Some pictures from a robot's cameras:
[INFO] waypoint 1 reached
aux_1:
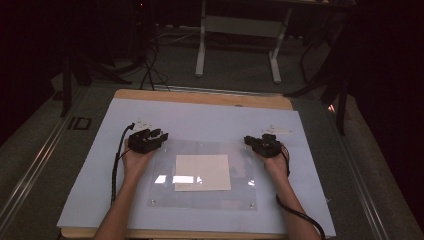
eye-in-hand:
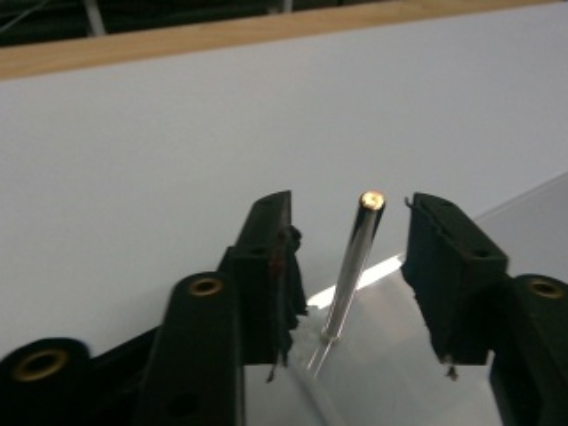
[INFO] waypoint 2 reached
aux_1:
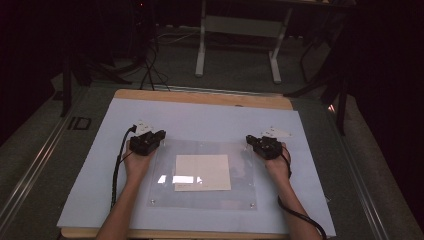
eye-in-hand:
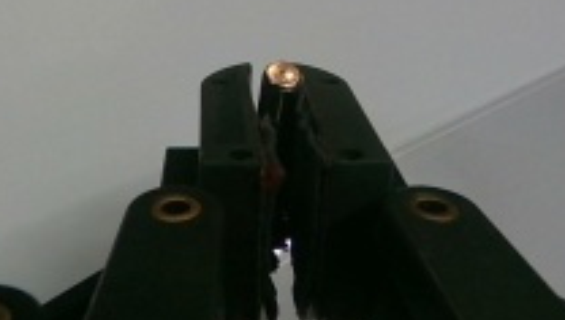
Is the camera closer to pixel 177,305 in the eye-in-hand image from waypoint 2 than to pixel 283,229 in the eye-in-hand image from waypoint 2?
Yes.
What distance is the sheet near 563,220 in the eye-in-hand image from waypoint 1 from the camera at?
183 millimetres.
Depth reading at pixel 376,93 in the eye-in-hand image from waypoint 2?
190 millimetres.
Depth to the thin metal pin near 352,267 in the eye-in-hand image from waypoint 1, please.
96 millimetres.
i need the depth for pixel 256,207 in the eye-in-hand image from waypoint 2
81 millimetres.
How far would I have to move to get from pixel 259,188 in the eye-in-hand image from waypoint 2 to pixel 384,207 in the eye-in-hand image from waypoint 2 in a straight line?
16 millimetres.
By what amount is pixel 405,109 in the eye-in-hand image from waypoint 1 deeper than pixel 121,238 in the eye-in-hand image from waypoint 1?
79 millimetres.
